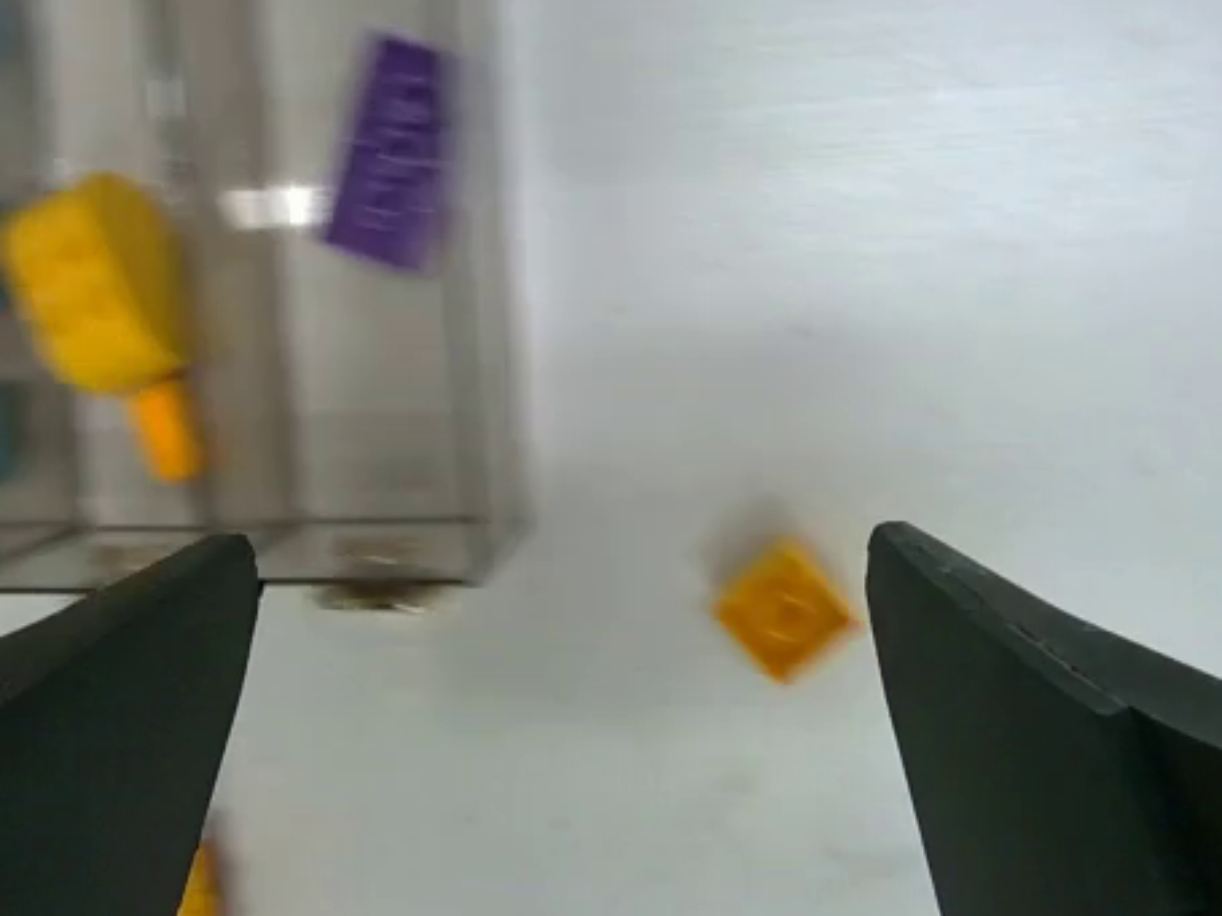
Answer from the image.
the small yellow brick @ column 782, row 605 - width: 3.2 centimeters.
